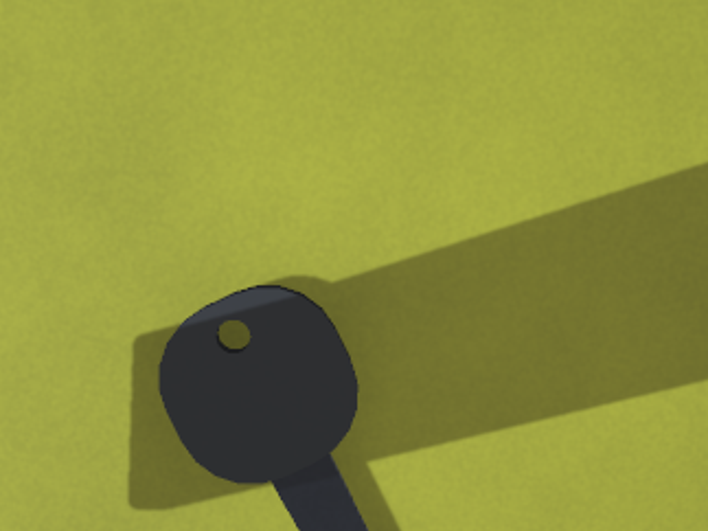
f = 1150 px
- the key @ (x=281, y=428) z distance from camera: 136 mm
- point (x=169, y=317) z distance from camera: 137 mm
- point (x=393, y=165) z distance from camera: 136 mm
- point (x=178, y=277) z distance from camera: 137 mm
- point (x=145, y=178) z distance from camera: 135 mm
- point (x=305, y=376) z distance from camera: 135 mm
